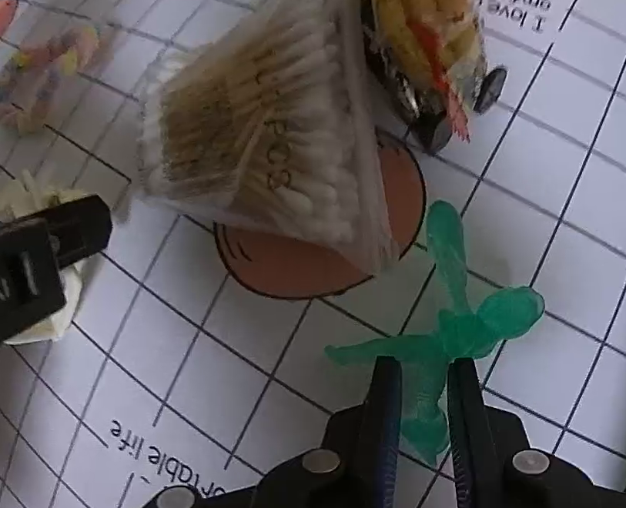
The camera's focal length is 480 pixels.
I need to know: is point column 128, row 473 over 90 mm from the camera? yes
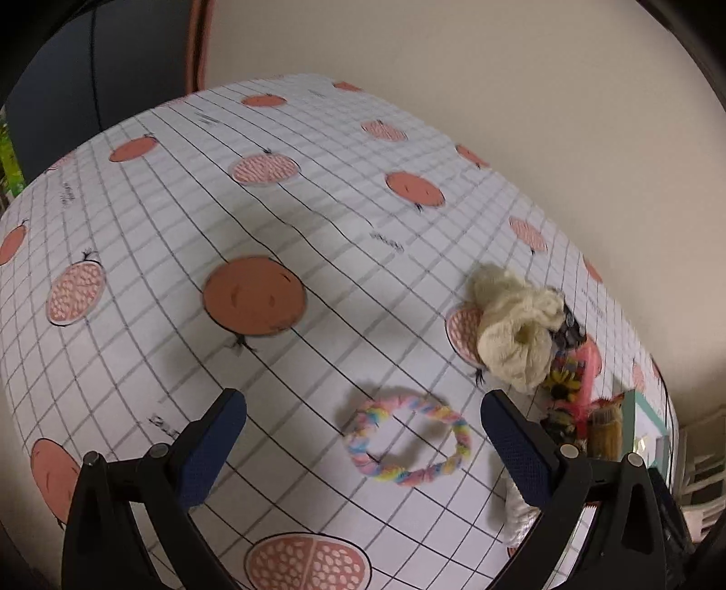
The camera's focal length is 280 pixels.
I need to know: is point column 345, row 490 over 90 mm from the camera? yes
